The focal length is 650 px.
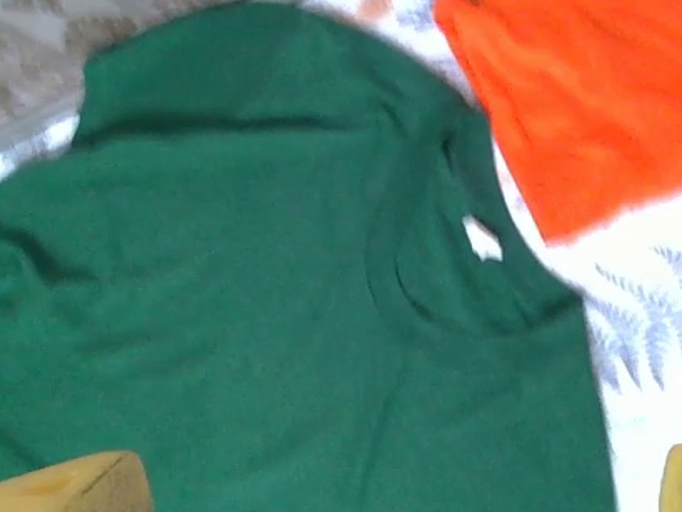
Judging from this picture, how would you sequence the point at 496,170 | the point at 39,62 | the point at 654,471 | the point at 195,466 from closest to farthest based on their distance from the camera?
the point at 654,471 < the point at 496,170 < the point at 195,466 < the point at 39,62

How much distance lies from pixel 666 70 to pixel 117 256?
0.446m

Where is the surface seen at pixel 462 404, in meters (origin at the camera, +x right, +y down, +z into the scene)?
(0.084, 0.102, 0.446)

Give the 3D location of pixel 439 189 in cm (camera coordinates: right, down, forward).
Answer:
(7.1, -4.8, 46.3)

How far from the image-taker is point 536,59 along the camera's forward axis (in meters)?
0.429

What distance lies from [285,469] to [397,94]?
28.8 cm

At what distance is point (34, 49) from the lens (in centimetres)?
56.4

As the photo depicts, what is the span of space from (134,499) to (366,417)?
1.266 ft

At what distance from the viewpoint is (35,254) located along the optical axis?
58.9 centimetres

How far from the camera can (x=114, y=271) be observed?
0.561 m

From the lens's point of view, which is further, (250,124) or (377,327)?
(250,124)

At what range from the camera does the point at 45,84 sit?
61.6cm

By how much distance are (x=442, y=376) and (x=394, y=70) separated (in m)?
0.228

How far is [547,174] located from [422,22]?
0.512 feet

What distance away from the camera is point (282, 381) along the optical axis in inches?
19.51

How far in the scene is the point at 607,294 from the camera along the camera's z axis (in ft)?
1.376

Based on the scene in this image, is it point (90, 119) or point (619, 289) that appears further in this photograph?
point (90, 119)

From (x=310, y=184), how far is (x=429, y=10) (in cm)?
16.1

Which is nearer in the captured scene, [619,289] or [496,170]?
[619,289]

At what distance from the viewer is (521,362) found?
0.432 meters

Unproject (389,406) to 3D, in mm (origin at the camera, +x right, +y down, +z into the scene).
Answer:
(35, 106, 464)

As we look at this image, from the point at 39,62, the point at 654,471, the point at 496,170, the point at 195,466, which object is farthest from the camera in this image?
the point at 39,62

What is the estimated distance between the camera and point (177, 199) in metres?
0.546
